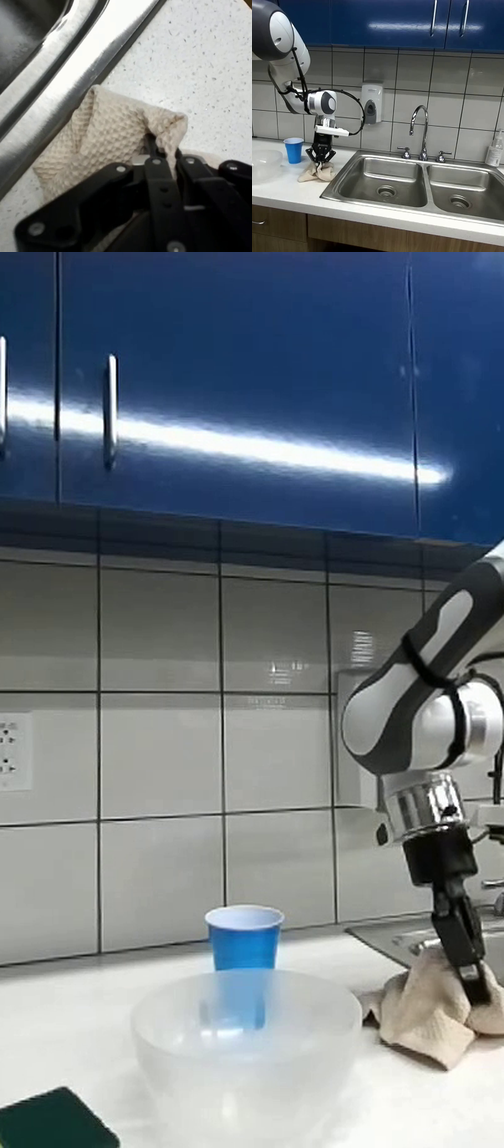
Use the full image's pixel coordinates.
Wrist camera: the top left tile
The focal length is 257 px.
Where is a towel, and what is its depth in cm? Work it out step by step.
Pixel: (110, 129)
Opposite edges: (45, 149), (187, 120)
Size in pixels = sqrt((187 - 45)^2 + (149 - 120)^2) = 145 px
Real size: about 10.1 cm
Depth = focal length * real size / size in pixels = 257 * 10.1 / 145 = 17.9 cm
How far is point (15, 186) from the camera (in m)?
0.187
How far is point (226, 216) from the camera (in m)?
0.083
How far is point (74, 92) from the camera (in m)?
0.194
